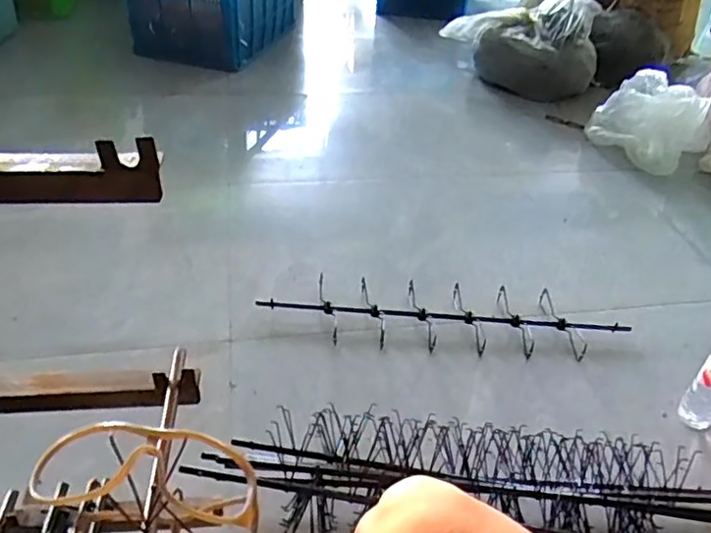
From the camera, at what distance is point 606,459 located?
0.821 metres

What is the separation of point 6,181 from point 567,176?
4.617 ft

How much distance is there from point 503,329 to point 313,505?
47.4cm

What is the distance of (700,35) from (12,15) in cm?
239.2

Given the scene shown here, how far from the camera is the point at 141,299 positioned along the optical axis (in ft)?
3.628

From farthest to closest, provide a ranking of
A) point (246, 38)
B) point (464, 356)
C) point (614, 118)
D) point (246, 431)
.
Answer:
point (246, 38)
point (614, 118)
point (464, 356)
point (246, 431)

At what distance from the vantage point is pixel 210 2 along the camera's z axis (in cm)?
184.4

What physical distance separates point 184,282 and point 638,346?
864 millimetres

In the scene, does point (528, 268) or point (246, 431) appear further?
point (528, 268)

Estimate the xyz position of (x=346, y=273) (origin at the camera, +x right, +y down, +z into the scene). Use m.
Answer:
(-0.018, 0.013, 1.142)

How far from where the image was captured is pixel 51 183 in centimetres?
37.7

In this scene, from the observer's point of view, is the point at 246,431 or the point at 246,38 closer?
the point at 246,431

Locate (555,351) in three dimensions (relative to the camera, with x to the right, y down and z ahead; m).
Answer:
(0.355, 0.152, 1.046)

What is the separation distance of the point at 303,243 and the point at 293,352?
282 mm

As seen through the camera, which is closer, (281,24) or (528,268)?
(528,268)

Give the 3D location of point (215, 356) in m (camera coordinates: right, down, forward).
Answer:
(-0.233, 0.150, 0.990)

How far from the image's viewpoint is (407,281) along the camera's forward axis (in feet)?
3.618

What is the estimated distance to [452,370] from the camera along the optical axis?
101.2cm

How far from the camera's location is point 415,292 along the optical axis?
1.107 m

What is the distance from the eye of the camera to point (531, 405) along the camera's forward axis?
96.3 centimetres

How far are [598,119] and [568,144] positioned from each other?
112 mm

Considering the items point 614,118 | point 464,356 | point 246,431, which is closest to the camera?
point 246,431

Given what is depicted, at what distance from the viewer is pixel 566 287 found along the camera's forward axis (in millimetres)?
1133
